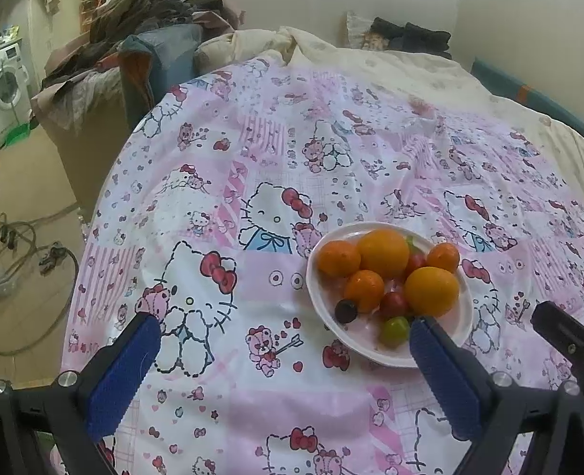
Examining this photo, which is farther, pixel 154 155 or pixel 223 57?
pixel 223 57

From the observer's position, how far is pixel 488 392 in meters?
0.057

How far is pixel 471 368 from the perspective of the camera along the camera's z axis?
0.068 meters

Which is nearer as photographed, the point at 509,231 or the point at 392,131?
the point at 509,231

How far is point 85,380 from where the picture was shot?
0.195 ft

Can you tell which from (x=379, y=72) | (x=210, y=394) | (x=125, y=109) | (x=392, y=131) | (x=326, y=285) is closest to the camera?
(x=210, y=394)

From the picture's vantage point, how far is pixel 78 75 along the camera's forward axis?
1.633 ft

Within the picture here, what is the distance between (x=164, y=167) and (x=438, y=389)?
41.7 centimetres

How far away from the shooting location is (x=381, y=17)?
127.2cm

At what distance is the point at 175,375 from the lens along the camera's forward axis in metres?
0.206

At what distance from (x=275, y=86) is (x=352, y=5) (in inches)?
44.82

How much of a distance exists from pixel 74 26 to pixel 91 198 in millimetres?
2425

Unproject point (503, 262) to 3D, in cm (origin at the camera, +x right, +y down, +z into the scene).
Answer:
(31.2, 3.8, 35.3)

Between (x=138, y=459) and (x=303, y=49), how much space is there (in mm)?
1057

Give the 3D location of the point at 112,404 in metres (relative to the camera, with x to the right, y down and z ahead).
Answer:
(-0.051, 0.049, 0.063)

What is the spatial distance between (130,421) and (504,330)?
40.3 centimetres

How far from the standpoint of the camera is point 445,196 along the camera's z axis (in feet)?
1.481

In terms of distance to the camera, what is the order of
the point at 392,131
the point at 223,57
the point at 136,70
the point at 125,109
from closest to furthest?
the point at 136,70, the point at 125,109, the point at 392,131, the point at 223,57

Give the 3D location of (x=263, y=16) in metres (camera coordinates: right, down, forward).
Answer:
(-0.136, -1.126, 1.189)

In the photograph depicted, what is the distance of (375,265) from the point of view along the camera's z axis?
0.988ft

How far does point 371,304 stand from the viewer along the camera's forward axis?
280 millimetres

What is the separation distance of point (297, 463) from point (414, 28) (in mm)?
1827

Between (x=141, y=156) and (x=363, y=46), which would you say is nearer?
(x=141, y=156)
